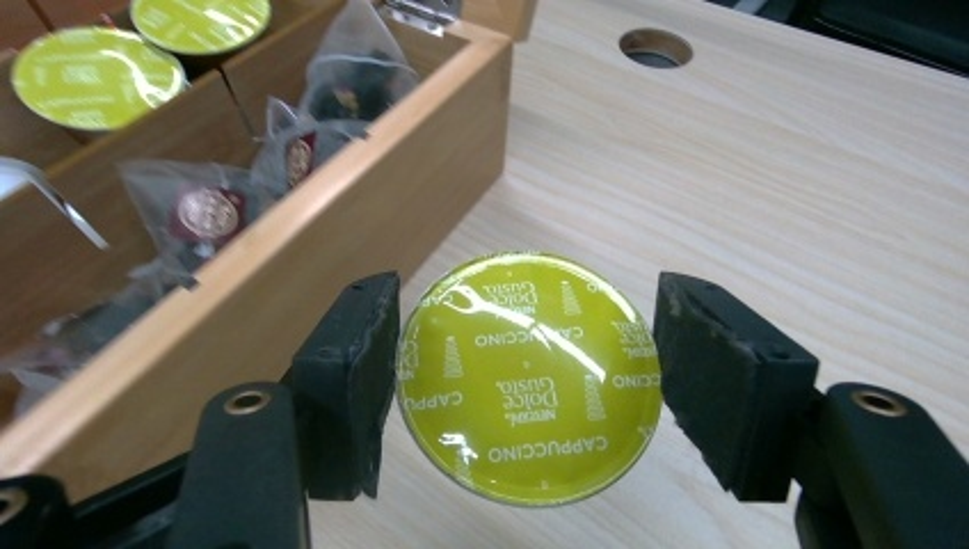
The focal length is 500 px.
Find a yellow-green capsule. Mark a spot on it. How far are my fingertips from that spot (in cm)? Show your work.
Where the fingertips would meet: pixel (522, 303), depth ~ 11.2 cm
Yellow-green capsule: pixel (526, 378), depth ~ 8.6 cm
Ahead = object depth - fingertip depth = 8.6 - 11.2 = -2.6 cm
Right of the fingertips ~ -0.1 cm
Down from the fingertips ~ 1.1 cm
Distance = sqrt(ahead**2 + right**2 + down**2) = sqrt((-2.6)**2 + (-0.1)**2 + 1.1**2) = 2.8 cm
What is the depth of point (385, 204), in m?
0.175
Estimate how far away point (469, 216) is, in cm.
24.4
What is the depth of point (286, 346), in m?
0.161
